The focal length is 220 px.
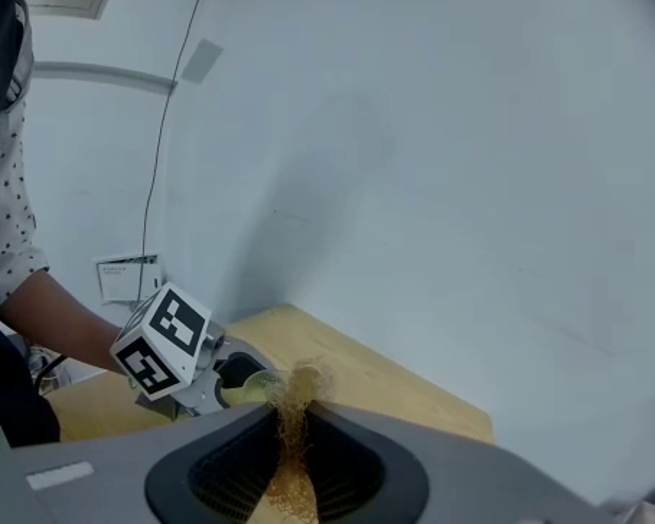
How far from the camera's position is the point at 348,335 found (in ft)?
1.898

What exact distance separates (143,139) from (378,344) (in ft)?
3.838

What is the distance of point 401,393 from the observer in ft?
1.373

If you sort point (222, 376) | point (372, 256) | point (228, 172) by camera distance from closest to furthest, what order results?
point (222, 376) → point (372, 256) → point (228, 172)

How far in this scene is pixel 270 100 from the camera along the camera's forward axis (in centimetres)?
60.4

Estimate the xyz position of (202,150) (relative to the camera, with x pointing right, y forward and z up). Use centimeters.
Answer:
(-49.5, 77.9, 47.9)

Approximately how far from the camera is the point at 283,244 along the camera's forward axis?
0.642m

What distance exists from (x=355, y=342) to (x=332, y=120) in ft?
1.900

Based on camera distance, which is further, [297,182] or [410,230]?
[297,182]

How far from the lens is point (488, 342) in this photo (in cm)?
40.6

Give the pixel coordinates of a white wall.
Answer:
(476, 149)

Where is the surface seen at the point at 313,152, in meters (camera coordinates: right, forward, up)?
(-0.030, 0.560, 0.291)

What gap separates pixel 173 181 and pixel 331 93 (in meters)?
0.867

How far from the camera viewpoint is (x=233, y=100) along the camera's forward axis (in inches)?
26.57

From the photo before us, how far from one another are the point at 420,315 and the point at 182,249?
1069 millimetres

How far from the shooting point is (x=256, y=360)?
0.249 meters

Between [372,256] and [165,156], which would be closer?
[372,256]

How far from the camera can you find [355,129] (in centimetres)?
50.2

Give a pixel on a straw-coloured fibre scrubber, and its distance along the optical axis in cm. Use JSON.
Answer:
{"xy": [292, 459], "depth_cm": 8.2}
